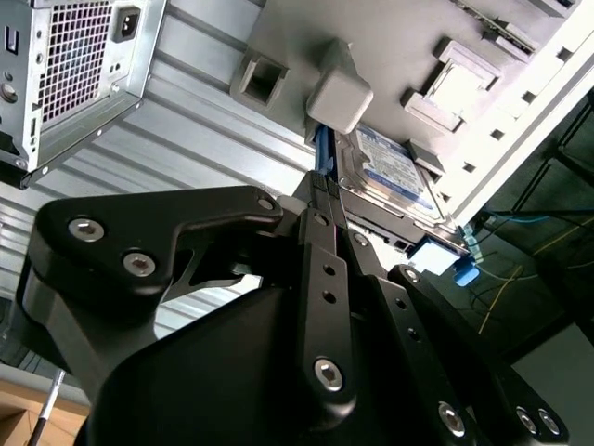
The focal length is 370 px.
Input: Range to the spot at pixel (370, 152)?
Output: 28.5 cm.
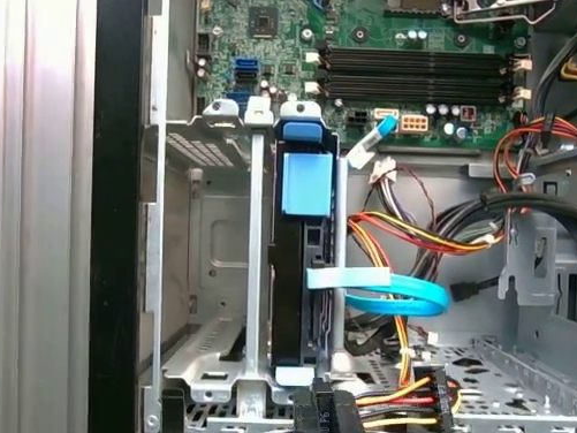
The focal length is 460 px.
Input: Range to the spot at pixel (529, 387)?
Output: 24.9 cm.
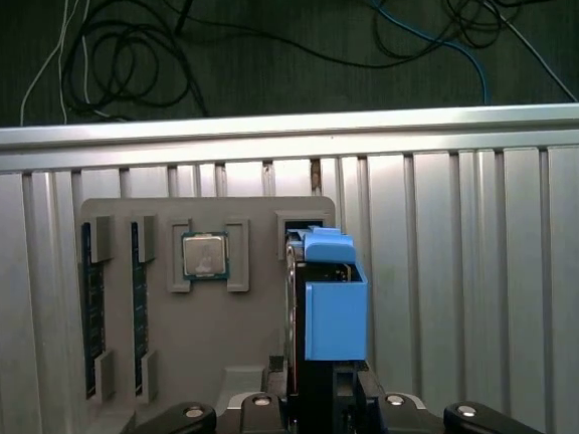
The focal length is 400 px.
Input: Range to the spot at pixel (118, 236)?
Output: 32.6 cm.
